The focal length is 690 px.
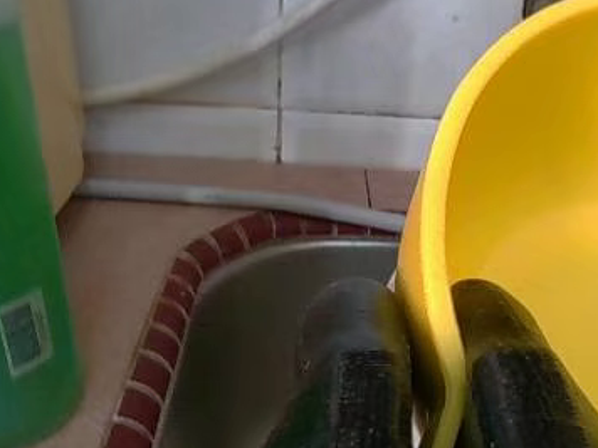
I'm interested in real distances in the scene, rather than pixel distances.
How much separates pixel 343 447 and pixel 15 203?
17.1 cm

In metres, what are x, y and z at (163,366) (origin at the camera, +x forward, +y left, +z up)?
(0.284, 0.056, -0.059)

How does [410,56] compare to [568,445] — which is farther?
[410,56]

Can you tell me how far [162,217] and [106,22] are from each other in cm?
12.6

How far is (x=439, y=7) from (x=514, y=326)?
0.368 m

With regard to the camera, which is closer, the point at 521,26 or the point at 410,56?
the point at 521,26

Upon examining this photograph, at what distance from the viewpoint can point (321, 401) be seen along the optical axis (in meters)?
0.066

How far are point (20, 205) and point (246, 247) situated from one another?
0.581 feet

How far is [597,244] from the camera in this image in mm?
143

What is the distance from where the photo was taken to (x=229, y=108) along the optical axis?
0.442 m

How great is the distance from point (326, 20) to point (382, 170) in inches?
4.05

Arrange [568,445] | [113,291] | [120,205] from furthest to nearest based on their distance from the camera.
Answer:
[120,205] > [113,291] > [568,445]

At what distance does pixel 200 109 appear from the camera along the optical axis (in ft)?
1.452

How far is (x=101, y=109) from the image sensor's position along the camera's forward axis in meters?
0.442

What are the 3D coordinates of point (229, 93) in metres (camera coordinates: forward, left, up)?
(0.438, 0.043, 0.082)

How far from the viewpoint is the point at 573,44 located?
0.115 m

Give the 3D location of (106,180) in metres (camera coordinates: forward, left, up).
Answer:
(0.402, 0.109, 0.024)

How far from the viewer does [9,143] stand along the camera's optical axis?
0.655 ft

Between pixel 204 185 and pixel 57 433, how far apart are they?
0.202 metres

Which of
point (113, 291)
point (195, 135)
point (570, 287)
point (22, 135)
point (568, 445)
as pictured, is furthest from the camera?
point (195, 135)

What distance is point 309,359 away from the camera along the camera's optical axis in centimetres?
7.4

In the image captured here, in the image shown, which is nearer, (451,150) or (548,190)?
(451,150)

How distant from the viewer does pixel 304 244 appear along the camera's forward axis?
38.4 cm
